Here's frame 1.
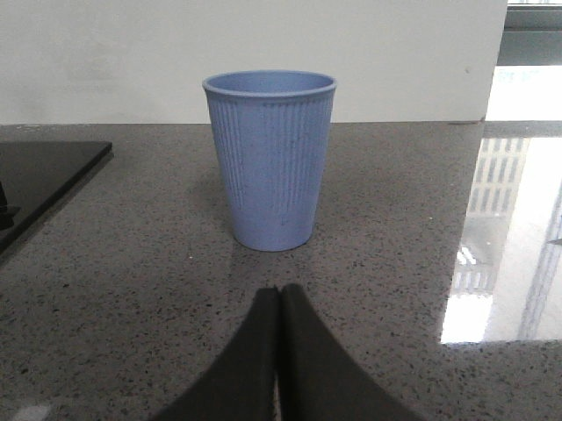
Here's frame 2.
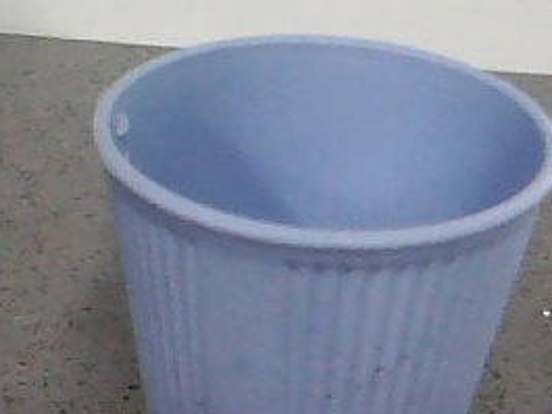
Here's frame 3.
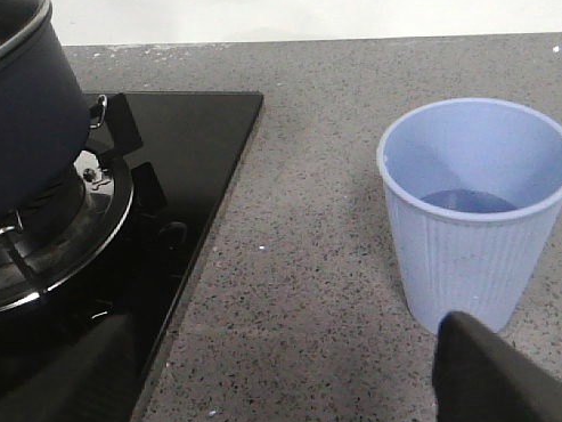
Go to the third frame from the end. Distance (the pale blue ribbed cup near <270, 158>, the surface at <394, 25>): 36.6 centimeters
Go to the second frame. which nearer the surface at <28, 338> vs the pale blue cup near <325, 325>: the pale blue cup near <325, 325>
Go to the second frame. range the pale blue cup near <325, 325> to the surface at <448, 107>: 6.7 centimeters
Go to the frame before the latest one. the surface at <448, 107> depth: 20.4 centimeters
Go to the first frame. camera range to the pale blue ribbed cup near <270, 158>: 24.3 centimeters
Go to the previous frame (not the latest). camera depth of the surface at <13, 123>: 41.3 centimeters
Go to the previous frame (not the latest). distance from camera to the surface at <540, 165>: 17.2 centimeters
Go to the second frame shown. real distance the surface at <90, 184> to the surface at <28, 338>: 9.4 centimeters
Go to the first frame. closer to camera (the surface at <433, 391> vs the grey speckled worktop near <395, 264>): the surface at <433, 391>
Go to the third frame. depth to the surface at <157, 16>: 55.9 centimeters
